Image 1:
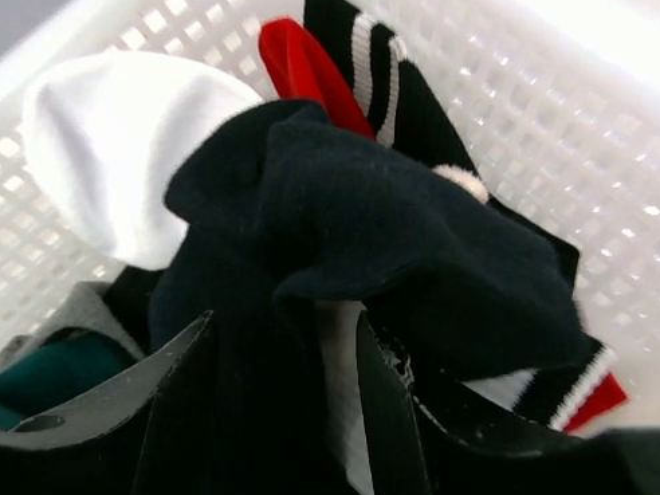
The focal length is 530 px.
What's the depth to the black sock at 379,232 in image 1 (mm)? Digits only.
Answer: 111
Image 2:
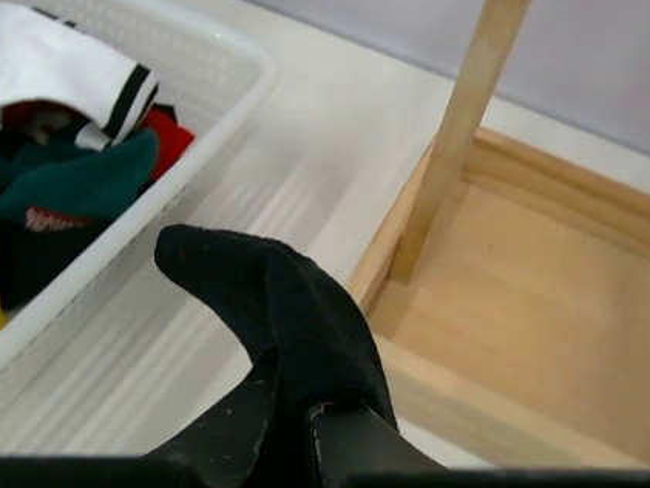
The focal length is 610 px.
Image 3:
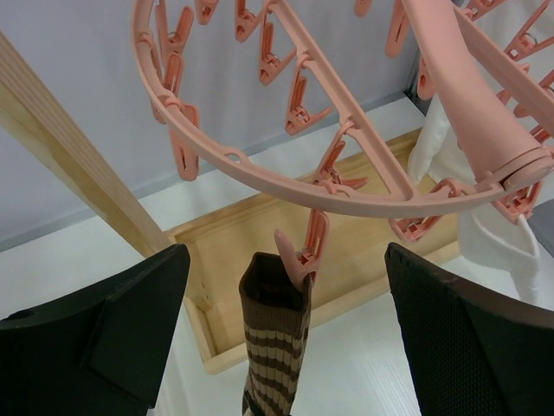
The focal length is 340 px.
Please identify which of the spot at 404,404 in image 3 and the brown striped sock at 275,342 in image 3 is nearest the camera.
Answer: brown striped sock at 275,342 in image 3
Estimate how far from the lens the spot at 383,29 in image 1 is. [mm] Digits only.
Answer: 191
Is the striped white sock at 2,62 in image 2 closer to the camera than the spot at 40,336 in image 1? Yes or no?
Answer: no
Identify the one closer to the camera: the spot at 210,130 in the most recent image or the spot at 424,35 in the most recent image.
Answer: spot at 424,35 in the most recent image
